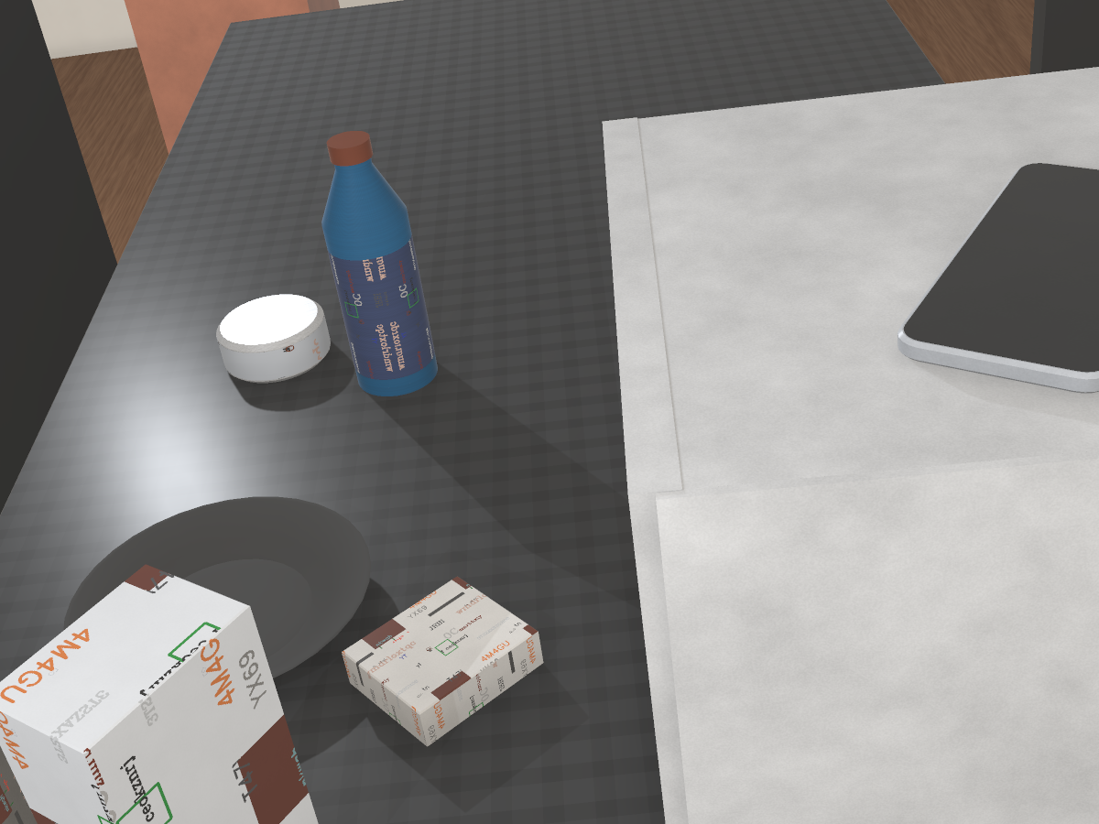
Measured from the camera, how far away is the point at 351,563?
889 millimetres

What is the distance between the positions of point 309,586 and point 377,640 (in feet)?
0.326

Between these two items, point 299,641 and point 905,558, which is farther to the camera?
point 299,641

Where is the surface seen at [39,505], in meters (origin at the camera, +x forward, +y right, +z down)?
(1.015, -0.359, 0.066)

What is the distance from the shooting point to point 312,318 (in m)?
1.121

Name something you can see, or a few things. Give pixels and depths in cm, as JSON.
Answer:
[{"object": "box", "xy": [442, 659], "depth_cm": 79.7}, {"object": "can", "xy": [273, 338], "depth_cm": 110.2}]

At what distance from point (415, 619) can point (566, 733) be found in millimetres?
114

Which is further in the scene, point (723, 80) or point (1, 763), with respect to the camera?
point (723, 80)

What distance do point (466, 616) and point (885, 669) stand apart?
14.54 inches

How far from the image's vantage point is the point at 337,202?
3.297ft

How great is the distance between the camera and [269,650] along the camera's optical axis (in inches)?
33.60

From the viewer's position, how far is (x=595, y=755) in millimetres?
760

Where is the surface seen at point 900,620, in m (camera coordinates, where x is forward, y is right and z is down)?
(0.481, 0.117, 0.070)

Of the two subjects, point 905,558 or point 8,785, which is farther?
point 8,785

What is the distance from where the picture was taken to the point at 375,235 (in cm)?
100.6

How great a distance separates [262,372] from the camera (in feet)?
3.628

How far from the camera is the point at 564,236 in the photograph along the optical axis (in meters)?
1.261

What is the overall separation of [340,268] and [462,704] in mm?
370
